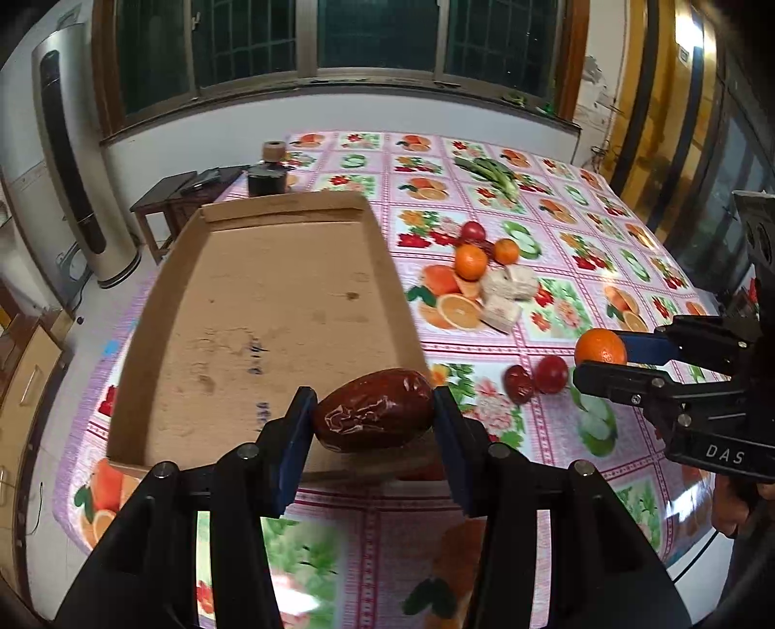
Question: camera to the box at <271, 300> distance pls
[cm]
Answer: Approx. 25.3 centimeters.

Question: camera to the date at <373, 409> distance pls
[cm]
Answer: Approx. 10.1 centimeters.

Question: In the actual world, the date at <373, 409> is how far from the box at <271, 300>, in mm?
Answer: Approx. 182 millimeters.

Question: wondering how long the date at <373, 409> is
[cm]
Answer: Approx. 4.5 centimeters.

